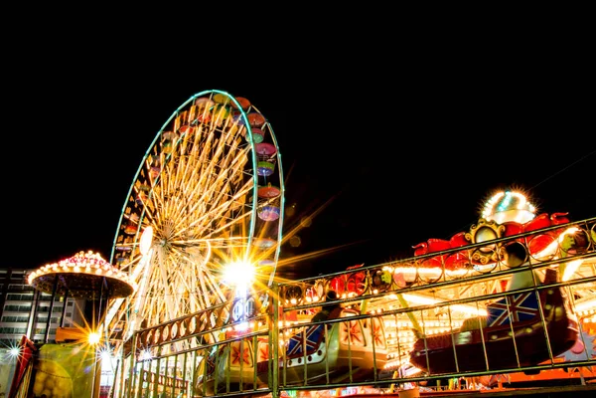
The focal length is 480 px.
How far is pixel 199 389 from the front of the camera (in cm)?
604

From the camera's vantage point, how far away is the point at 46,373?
29.5 feet

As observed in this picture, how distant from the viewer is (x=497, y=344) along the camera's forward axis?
139 inches

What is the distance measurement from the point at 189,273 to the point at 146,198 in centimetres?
329

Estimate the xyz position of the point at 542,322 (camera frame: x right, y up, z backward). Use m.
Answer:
(1.63, -0.82, -3.19)

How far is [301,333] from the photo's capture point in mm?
4391

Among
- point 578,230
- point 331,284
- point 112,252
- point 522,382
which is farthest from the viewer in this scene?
point 112,252

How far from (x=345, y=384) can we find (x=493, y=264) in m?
1.60

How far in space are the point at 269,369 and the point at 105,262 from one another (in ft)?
31.0

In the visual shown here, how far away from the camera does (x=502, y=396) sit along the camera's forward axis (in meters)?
2.90

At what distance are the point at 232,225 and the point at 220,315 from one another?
824cm

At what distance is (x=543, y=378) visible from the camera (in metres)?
8.53

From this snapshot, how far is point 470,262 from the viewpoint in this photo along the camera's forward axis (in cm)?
337

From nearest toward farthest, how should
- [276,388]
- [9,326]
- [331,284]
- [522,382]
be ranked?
1. [276,388]
2. [331,284]
3. [522,382]
4. [9,326]

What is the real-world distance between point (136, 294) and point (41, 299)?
65.8 meters

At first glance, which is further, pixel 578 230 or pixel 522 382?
pixel 522 382

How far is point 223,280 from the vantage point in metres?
12.9

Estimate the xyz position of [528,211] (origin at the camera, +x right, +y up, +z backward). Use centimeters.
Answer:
(451, -24, -938)

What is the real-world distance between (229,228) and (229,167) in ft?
5.51

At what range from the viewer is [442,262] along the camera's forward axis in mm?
3512

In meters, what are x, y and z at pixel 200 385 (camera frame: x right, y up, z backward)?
(-1.19, -2.27, -5.85)

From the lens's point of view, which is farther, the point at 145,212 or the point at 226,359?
the point at 145,212

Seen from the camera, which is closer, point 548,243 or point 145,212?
point 548,243
